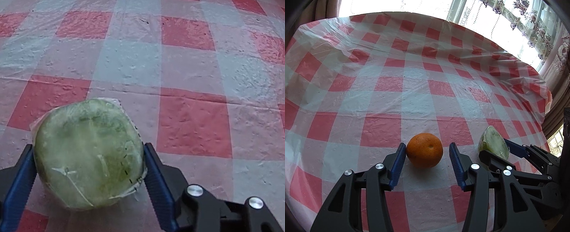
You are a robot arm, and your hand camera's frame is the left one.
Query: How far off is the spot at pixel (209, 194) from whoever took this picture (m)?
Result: 0.078 meters.
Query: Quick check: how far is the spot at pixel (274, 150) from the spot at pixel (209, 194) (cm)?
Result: approx 10.7 centimeters
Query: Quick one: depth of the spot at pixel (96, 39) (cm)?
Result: 20.6 centimeters.
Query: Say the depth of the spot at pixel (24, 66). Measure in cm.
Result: It's about 18.0 centimeters away.
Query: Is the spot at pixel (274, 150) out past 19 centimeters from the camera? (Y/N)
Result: N
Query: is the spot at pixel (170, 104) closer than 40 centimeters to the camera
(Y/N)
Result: Y
